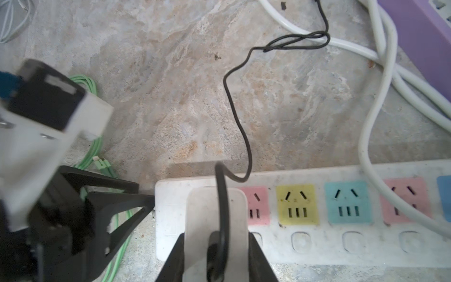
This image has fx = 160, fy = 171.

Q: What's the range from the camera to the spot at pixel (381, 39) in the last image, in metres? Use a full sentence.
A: Along the camera's viewing axis, the spot at pixel (381, 39) in the last image is 0.179 m out.
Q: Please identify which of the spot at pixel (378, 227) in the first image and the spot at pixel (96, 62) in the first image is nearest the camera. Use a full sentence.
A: Of the spot at pixel (378, 227) in the first image and the spot at pixel (96, 62) in the first image, the lower depth value goes to the spot at pixel (378, 227) in the first image.
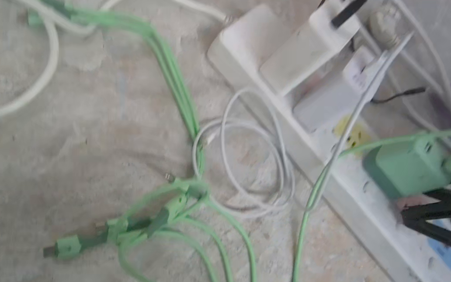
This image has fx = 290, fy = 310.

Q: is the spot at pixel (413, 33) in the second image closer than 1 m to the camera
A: Yep
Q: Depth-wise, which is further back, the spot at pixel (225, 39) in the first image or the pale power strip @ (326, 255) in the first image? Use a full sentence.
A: Of the spot at pixel (225, 39) in the first image and the pale power strip @ (326, 255) in the first image, the one farther from the camera is the spot at pixel (225, 39) in the first image.
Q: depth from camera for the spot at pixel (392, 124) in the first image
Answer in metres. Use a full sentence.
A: As far as I can tell, the spot at pixel (392, 124) in the first image is 0.178 m from the camera.
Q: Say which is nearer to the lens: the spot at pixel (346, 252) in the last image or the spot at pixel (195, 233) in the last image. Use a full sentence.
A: Between the spot at pixel (346, 252) in the last image and the spot at pixel (195, 233) in the last image, the lens is nearest to the spot at pixel (195, 233) in the last image.
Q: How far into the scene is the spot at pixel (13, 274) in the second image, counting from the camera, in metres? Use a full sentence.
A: The estimated depth of the spot at pixel (13, 274) in the second image from the camera is 0.150 m.
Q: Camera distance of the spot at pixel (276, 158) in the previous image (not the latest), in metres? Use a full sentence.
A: As far as I can tell, the spot at pixel (276, 158) in the previous image (not the latest) is 0.187 m from the camera.
